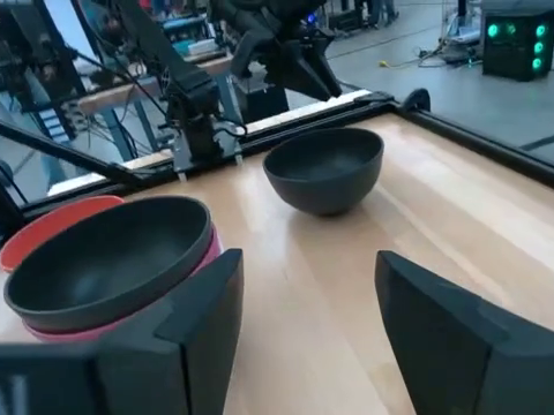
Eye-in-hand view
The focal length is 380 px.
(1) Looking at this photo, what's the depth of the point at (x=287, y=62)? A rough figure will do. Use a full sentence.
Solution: The point at (x=287, y=62) sits 442 millimetres from the camera.
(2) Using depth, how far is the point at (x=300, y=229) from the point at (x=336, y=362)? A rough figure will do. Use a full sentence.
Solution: The segment joining the point at (x=300, y=229) and the point at (x=336, y=362) has a length of 194 millimetres.
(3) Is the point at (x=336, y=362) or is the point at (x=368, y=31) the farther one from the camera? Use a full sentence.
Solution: Of the point at (x=336, y=362) and the point at (x=368, y=31), the more distant from the viewpoint is the point at (x=368, y=31).
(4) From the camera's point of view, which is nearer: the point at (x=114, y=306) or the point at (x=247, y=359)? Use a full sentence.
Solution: Comparing the point at (x=114, y=306) and the point at (x=247, y=359), the smaller distance from the camera belongs to the point at (x=114, y=306).
